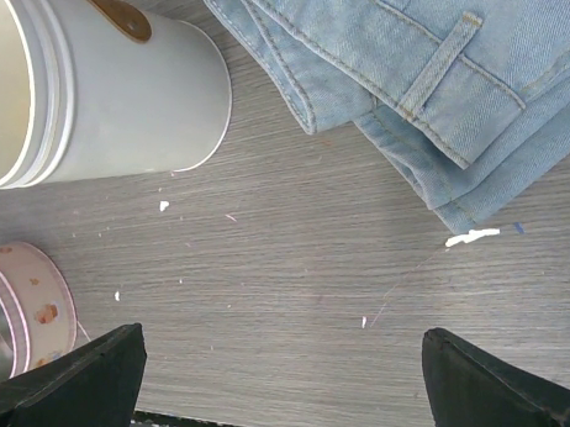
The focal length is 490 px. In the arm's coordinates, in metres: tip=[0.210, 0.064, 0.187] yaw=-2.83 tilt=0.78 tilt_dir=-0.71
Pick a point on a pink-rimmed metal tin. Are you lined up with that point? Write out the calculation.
Pink-rimmed metal tin: pixel (5, 289)
Going straight down, the gripper lands at: (416, 247)
Offset right in the image ≈ -0.344 m
Offset up in the image ≈ -0.057 m
Image right, in the arm's axes = (cos(yaw), sin(yaw)) = (cos(-2.83), sin(-2.83)) = (-0.952, -0.307)
Image up, in the arm's axes = (-sin(yaw), cos(yaw)) = (0.307, -0.952)
Move = offset right × image right + offset up × image up = -0.344 × (-0.952, -0.307) + (-0.057) × (0.307, -0.952) = (0.310, 0.160) m
New position = tip + move = (0.210, 0.064) + (0.310, 0.160) = (0.520, 0.224) m
Length of the move = √(0.310² + 0.160²) = 0.349 m
Lined up (within 0.02 m)? 0.349 ≥ 0.02, so no
